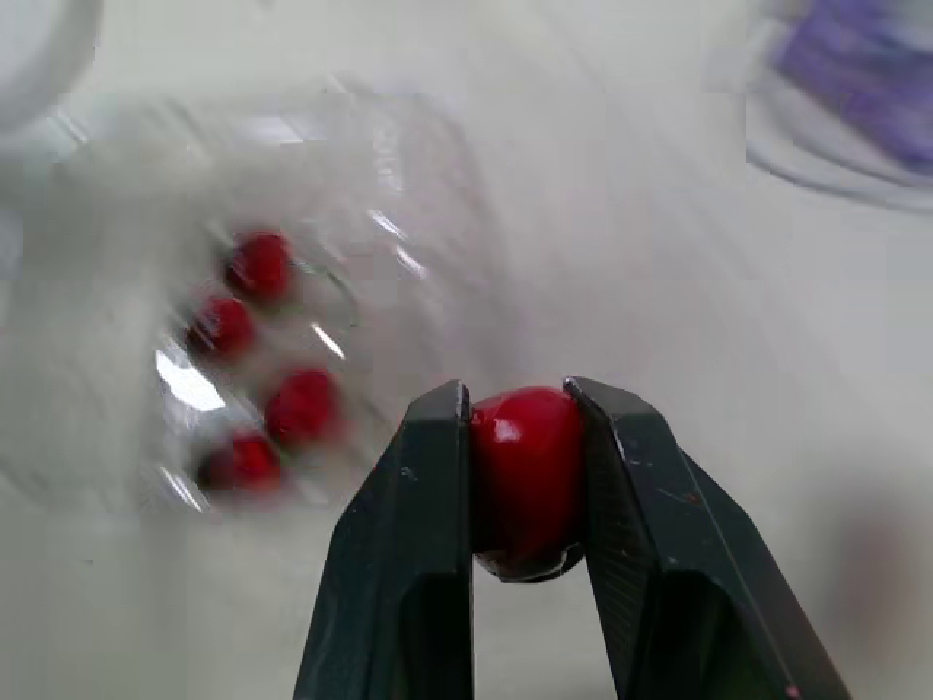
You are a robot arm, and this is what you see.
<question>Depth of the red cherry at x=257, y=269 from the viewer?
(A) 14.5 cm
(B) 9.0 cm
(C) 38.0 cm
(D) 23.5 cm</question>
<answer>D</answer>
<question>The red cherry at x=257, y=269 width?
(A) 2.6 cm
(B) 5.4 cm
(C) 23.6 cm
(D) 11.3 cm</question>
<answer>A</answer>
